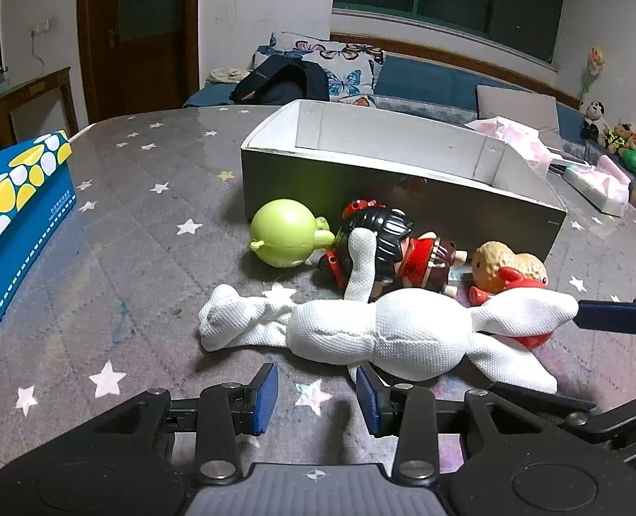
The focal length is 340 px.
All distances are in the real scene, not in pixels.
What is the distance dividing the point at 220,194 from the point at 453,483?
33.8 centimetres

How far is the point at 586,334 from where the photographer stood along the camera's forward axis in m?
0.22

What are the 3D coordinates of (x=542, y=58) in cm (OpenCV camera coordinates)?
(200.8, -188.0, 218.4)

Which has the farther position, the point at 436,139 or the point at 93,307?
the point at 436,139

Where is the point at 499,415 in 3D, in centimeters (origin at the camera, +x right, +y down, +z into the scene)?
(5.2, 4.4, 7.9)

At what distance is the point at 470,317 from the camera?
0.18 m

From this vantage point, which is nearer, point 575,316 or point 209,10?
point 575,316

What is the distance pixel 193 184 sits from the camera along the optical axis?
359 mm

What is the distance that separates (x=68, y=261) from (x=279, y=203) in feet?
0.67

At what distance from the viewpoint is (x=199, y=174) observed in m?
0.38

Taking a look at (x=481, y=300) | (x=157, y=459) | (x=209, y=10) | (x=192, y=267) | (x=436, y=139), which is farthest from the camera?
(x=209, y=10)

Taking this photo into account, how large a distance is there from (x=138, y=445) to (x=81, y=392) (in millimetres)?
150

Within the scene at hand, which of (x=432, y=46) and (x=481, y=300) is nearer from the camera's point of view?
(x=481, y=300)

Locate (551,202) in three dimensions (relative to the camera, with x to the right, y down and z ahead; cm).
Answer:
(21.8, -5.7, 26.3)

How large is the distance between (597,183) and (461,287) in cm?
45.4

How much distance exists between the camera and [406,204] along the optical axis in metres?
0.26

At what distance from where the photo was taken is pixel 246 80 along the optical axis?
3.771ft

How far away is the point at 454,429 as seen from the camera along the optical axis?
0.09 m

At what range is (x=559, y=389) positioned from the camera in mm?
182

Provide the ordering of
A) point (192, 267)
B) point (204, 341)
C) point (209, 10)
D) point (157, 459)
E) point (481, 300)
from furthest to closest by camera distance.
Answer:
point (209, 10), point (192, 267), point (481, 300), point (204, 341), point (157, 459)

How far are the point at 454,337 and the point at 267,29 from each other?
210.8 centimetres

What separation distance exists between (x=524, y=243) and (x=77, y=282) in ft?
1.25

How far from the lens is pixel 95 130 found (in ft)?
1.82
